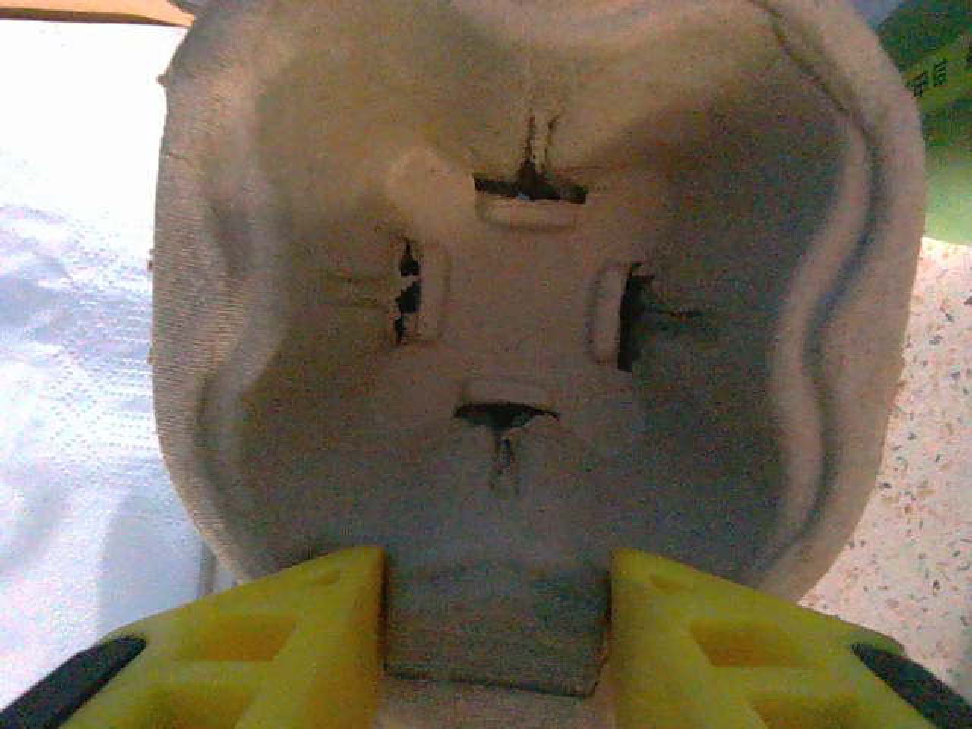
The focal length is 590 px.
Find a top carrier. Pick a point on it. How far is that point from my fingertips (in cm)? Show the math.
Where the fingertips would meet: at (494, 580), depth ≈ 9.3 cm
Top carrier: at (517, 304), depth ≈ 12.2 cm
Ahead = object depth − fingertip depth = 12.2 − 9.3 = 2.9 cm
Right of the fingertips ≈ 0.5 cm
Down from the fingertips ≈ -4.6 cm
Distance = √(ahead² + right² + down²) = √(2.9² + 0.5² + (-4.6)²) = 5.5 cm
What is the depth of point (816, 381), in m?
0.084
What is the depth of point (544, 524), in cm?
9.5
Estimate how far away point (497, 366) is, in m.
0.123
